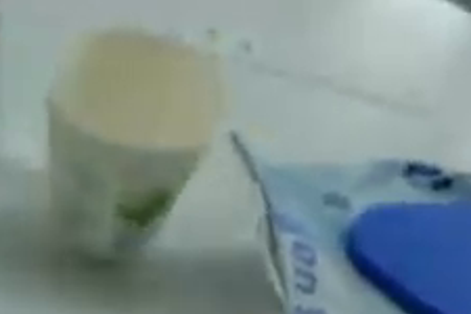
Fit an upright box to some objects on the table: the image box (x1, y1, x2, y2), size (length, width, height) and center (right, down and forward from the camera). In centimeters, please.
- paper cup: [48, 31, 222, 260], [6.1, 5.7, 7.6], [-4.6, 0.3, 17.8] cm

